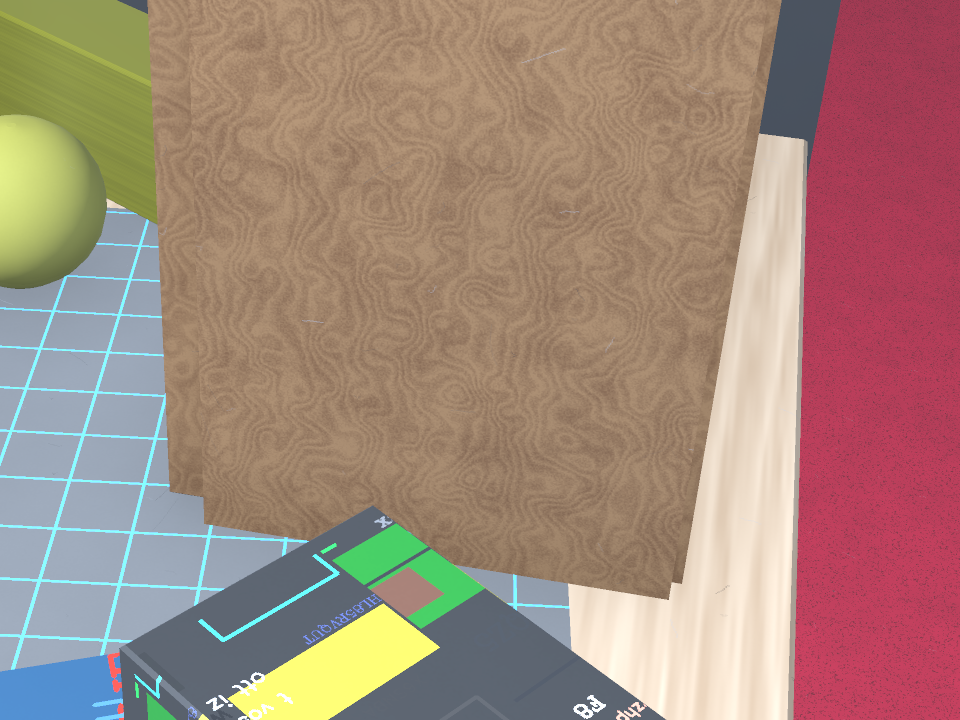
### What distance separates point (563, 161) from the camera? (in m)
0.492

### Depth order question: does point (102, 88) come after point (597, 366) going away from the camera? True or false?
True.

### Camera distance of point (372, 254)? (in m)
0.520

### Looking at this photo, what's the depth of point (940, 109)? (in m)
2.976

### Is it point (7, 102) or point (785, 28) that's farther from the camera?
point (785, 28)

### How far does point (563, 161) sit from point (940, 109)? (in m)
2.614

